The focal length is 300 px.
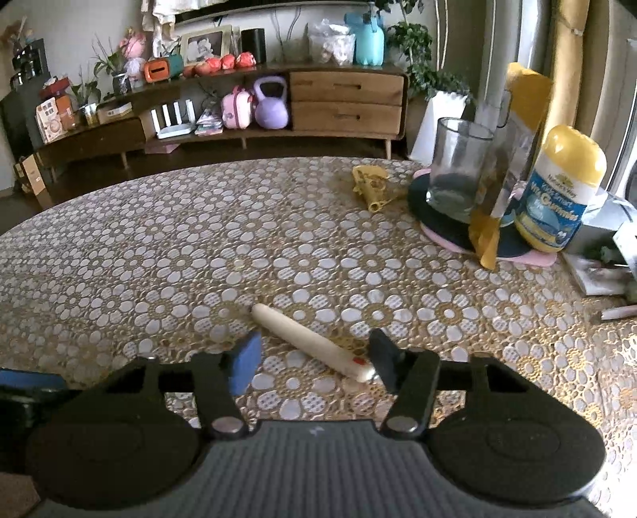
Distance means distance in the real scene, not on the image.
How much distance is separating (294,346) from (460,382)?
103mm

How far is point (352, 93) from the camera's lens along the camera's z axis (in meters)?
1.134

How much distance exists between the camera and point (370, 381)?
0.149m

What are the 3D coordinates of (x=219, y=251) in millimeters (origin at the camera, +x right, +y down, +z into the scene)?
(-74, -11, 225)

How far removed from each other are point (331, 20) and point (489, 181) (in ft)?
5.063

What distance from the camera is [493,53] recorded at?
2.920 ft

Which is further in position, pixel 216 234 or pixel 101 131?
pixel 101 131

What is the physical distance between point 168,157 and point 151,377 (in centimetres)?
180.5

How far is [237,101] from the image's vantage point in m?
1.224

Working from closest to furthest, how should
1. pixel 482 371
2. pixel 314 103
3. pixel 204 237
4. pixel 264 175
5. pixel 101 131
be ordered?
pixel 482 371 → pixel 204 237 → pixel 264 175 → pixel 314 103 → pixel 101 131

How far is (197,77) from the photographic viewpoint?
3.821ft

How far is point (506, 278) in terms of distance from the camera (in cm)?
19.6

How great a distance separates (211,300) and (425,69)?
1.349 meters

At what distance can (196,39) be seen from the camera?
1227mm

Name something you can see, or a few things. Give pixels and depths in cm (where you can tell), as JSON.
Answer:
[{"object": "wooden sideboard", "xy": [346, 104], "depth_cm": 117.6}, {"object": "pink mat", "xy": [442, 240], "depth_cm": 22.6}, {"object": "glass", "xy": [458, 167]}, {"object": "small yellow snack", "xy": [372, 185], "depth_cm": 29.1}, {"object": "cream sausage-shaped snack stick", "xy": [315, 344], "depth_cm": 16.0}, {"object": "flower-patterned tablecloth", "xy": [199, 255], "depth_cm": 22.2}]

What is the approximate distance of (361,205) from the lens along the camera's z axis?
26.4cm

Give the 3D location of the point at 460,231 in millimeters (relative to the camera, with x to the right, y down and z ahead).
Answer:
(123, -29, 232)

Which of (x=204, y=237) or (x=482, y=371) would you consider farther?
(x=204, y=237)
